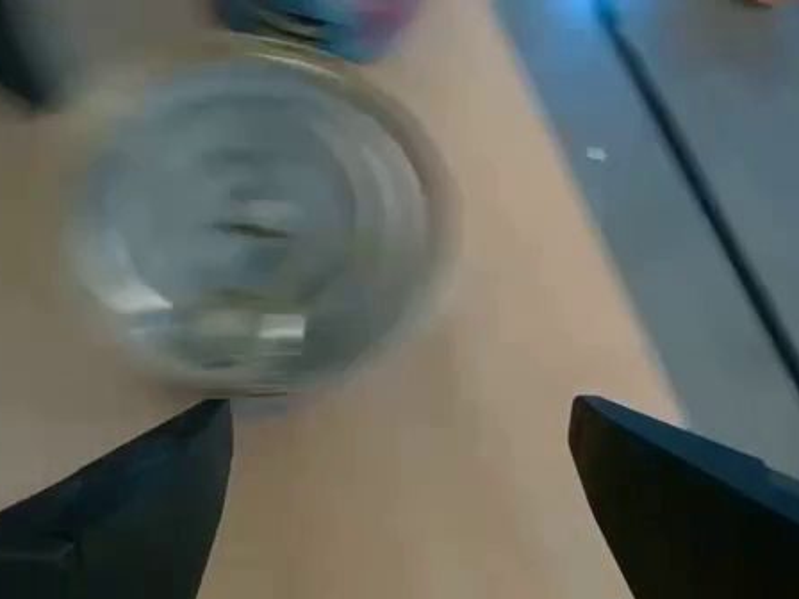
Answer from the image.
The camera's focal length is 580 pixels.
Is the silver-lidded tin @ (263,232) leftward or rightward of the gripper?
I'd say left.
Give the depth of the silver-lidded tin @ (263,232) relative to the camera.
17.8 cm or so.
